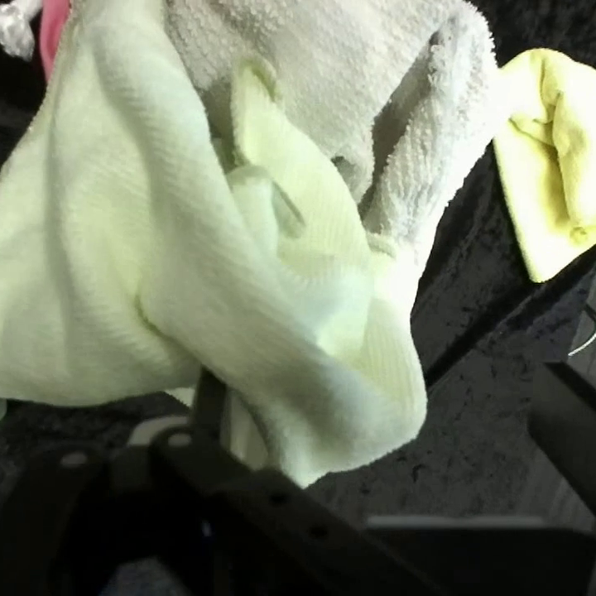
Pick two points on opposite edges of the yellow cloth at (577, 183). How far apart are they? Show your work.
Physical size ≈ 15.0 cm
Endpoints: (575, 258), (582, 63)
Apparent size = √((582 - 575)² + (258 - 63)²) = 195 px
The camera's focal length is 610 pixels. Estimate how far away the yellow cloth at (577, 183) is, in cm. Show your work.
Depth = focal length × physical size / apparent size = 610 × 15.0 / 195 = 46.9 cm
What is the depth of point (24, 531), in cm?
9.1
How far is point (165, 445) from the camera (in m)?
0.11
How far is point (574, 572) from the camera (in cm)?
8.6
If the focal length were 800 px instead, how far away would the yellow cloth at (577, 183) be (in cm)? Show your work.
Depth = focal length × physical size / apparent size = 800 × 15.0 / 195 = 61.5 cm
